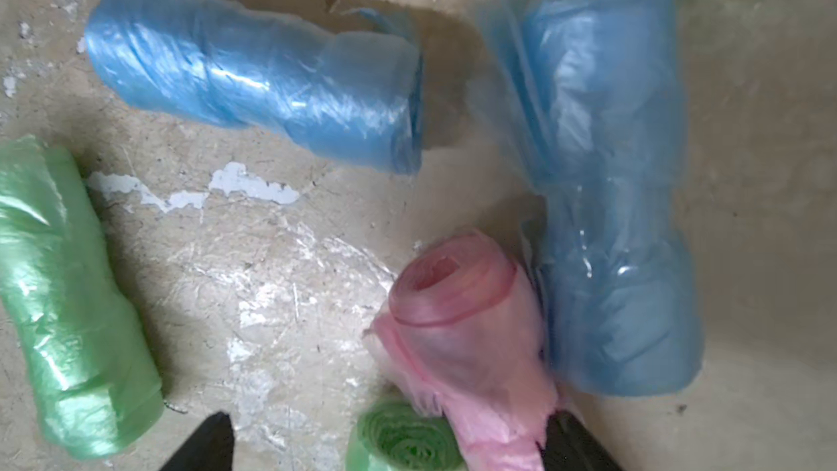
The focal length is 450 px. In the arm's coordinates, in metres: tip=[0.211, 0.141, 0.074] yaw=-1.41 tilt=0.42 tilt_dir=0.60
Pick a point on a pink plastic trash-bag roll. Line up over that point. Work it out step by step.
Pink plastic trash-bag roll: pixel (458, 331)
Where the gripper would land: (410, 364)
Offset right in the picture: about 0.013 m
Offset up in the picture: about 0.012 m
Picture right, in the arm's axes = (cos(yaw), sin(yaw)) = (cos(-1.41), sin(-1.41)) = (0.160, -0.987)
Picture up, in the arm's axes = (-sin(yaw), cos(yaw)) = (0.987, 0.160)
Move = offset right * picture right + offset up * picture up = 0.013 * (0.160, -0.987) + 0.012 * (0.987, 0.160) = (0.014, -0.011) m
Goal = tip + move = (0.211, 0.141) + (0.014, -0.011) = (0.225, 0.130) m
Length of the move = sqrt(0.014^2 + (-0.011)^2) = 0.018 m
Lined up already (within 0.02 m)? 0.018 < 0.02, so yes
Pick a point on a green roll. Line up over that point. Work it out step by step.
Green roll: pixel (25, 228)
Where the gripper would land: (410, 364)
Offset right in the picture: about -0.132 m
Offset up in the picture: about 0.030 m
Picture right, in the arm's axes = (cos(yaw), sin(yaw)) = (cos(-1.41), sin(-1.41)) = (0.160, -0.987)
Picture up, in the arm's axes = (-sin(yaw), cos(yaw)) = (0.987, 0.160)
Move = offset right * picture right + offset up * picture up = -0.132 * (0.160, -0.987) + 0.030 * (0.987, 0.160) = (0.008, 0.135) m
Goal = tip + move = (0.211, 0.141) + (0.008, 0.135) = (0.219, 0.276) m
Length of the move = sqrt(0.008^2 + 0.135^2) = 0.135 m
Lined up already (within 0.02 m)? 0.135 >= 0.02, so no
